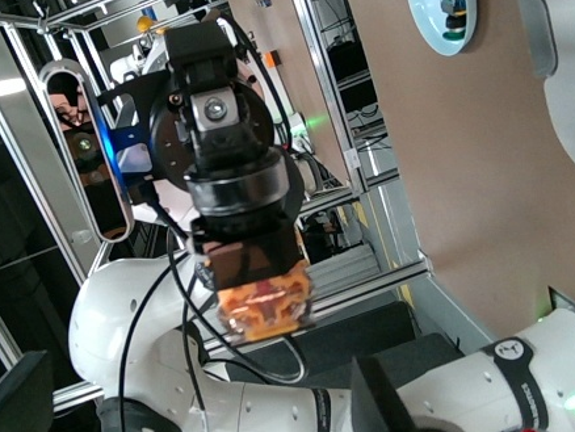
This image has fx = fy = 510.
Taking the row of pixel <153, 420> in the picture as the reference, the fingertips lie above it.
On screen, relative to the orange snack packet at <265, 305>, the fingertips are lower.
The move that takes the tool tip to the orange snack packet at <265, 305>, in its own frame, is 2 cm to the right, 2 cm up and 1 cm forward.
